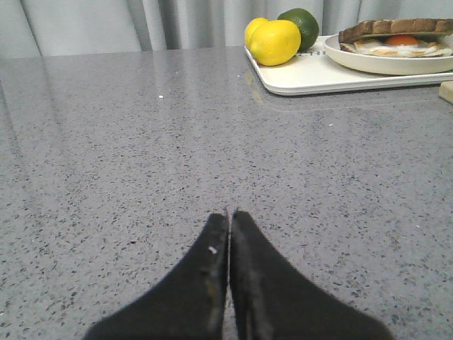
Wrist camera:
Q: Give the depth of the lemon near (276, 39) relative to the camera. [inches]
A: 19.4 inches
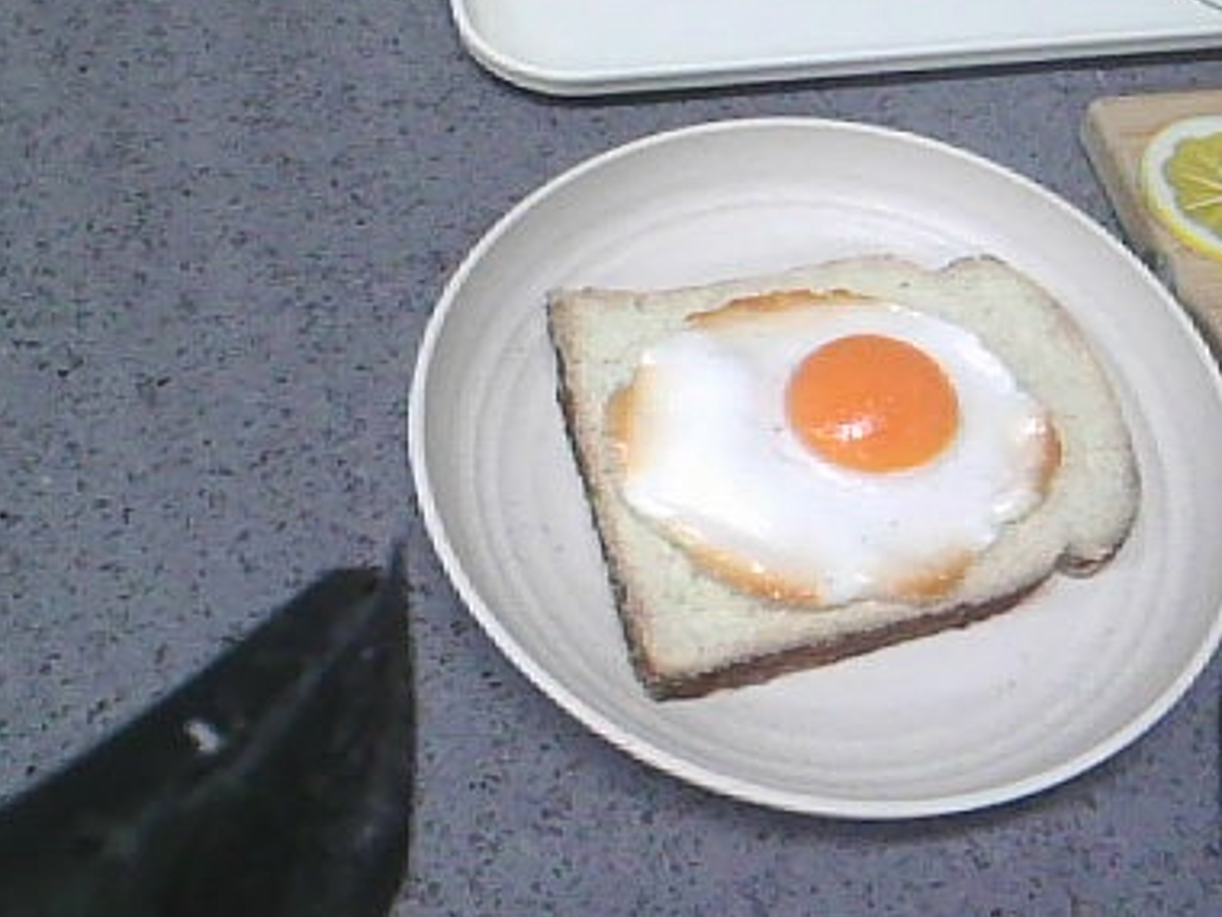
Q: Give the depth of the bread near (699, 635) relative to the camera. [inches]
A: 13.3 inches
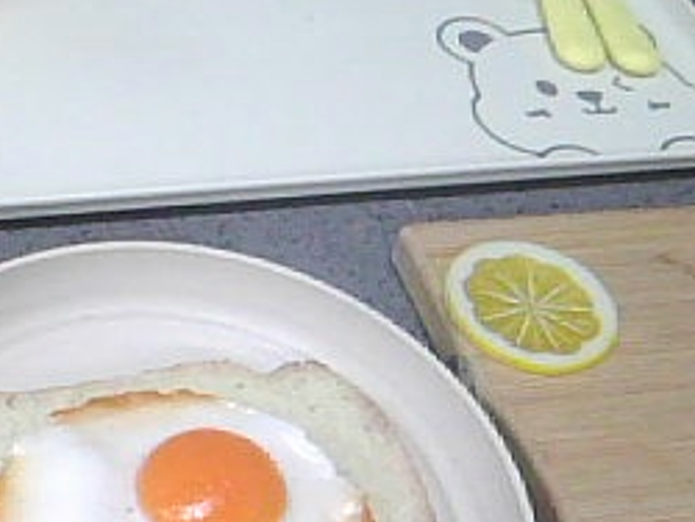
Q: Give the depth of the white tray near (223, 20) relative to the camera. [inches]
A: 22.7 inches
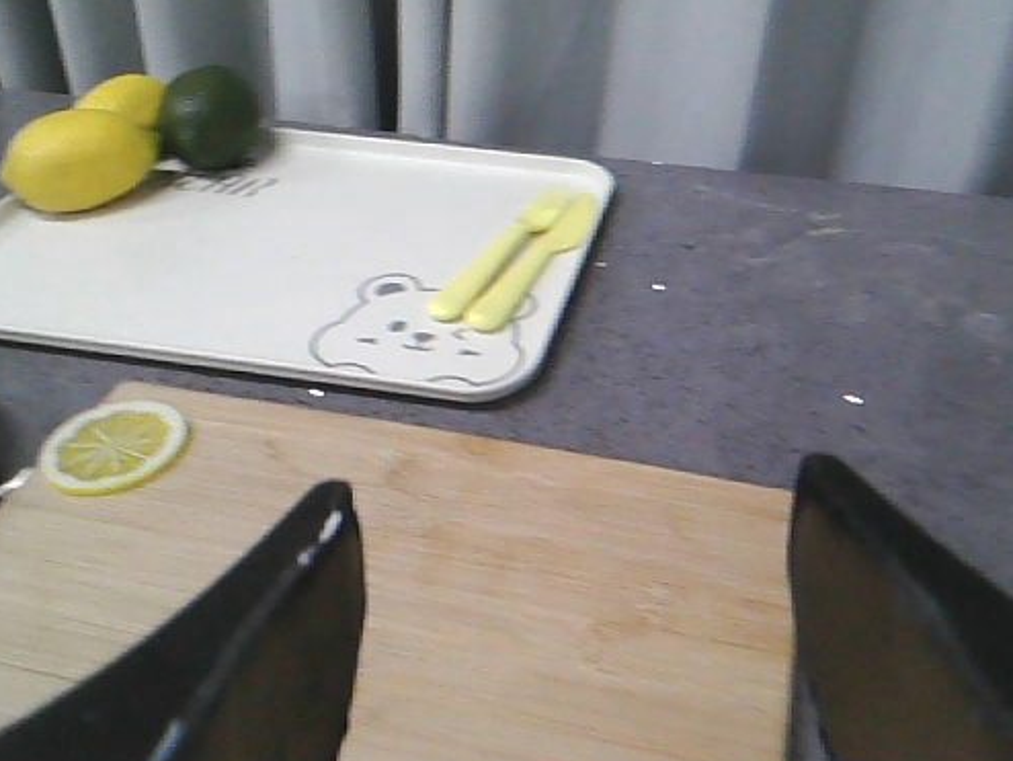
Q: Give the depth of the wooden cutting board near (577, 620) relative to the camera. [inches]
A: 14.7 inches
